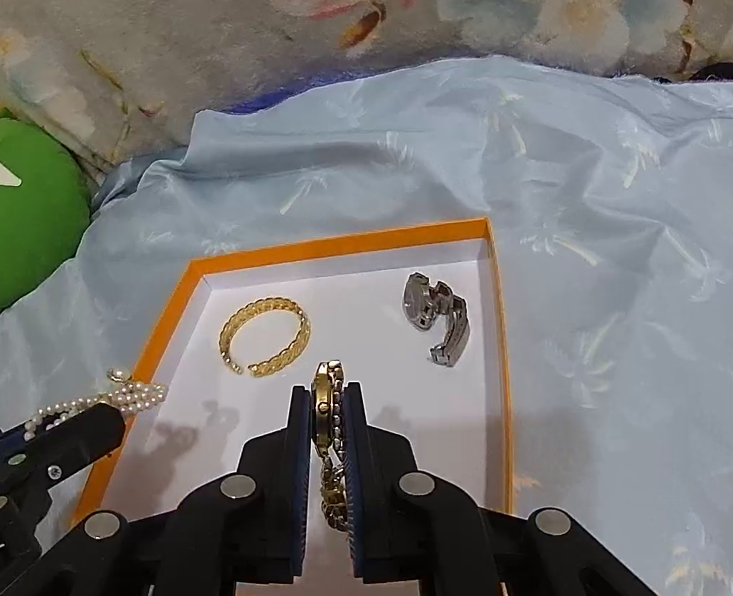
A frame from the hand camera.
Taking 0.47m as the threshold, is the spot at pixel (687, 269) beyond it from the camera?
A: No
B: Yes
A: No
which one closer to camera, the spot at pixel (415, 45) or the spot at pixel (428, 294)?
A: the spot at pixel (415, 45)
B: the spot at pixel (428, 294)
B: the spot at pixel (428, 294)
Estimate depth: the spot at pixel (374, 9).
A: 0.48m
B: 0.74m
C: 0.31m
C: 0.31m
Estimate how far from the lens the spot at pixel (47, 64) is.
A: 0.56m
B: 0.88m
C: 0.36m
C: 0.36m
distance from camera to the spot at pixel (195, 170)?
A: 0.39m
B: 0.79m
A: 0.39m
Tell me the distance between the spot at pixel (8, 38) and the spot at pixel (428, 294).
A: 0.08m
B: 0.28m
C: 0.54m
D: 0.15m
C: 0.54m
